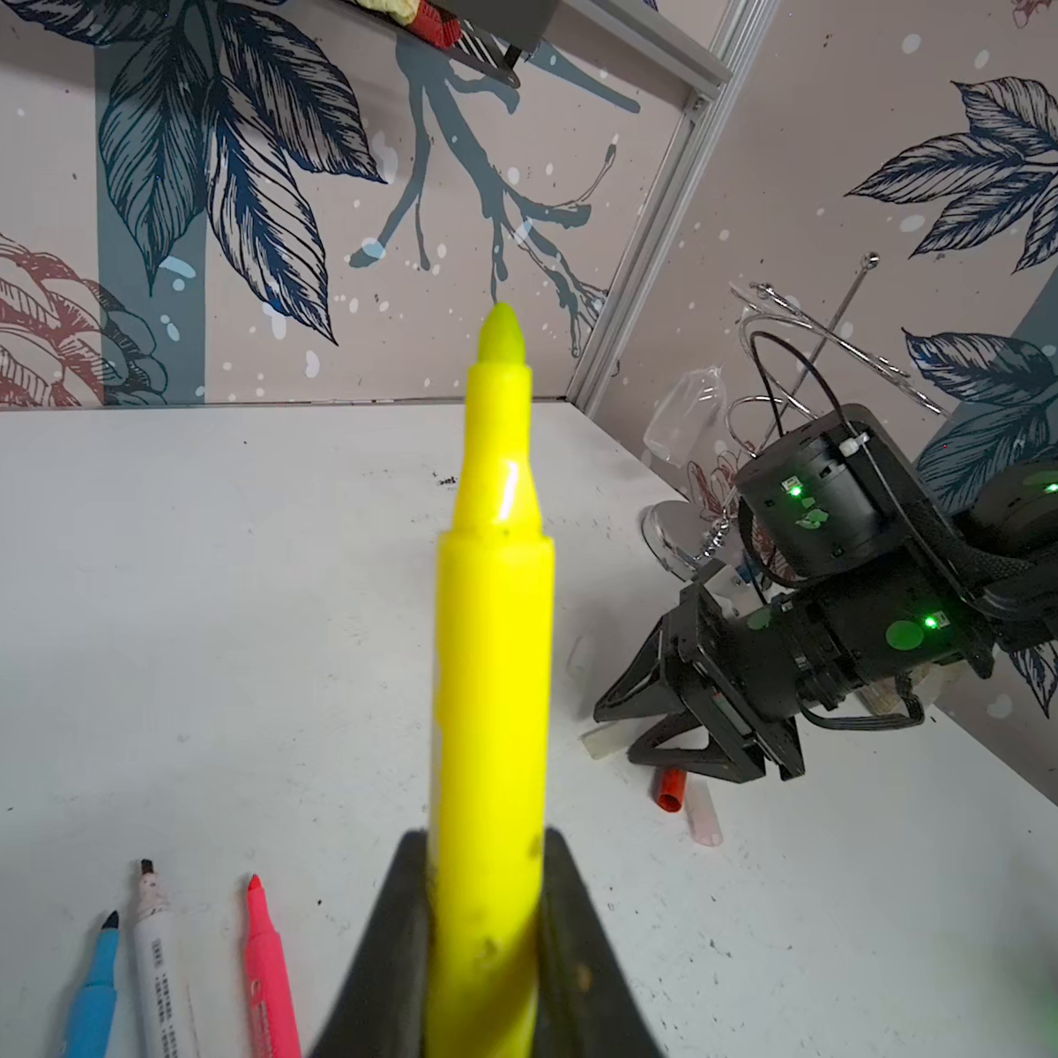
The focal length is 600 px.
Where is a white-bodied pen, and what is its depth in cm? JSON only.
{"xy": [167, 1016], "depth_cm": 21.9}
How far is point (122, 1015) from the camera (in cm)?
22.5
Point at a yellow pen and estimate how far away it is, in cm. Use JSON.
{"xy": [495, 548], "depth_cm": 6.5}
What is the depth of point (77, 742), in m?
0.296
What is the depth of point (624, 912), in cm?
32.4
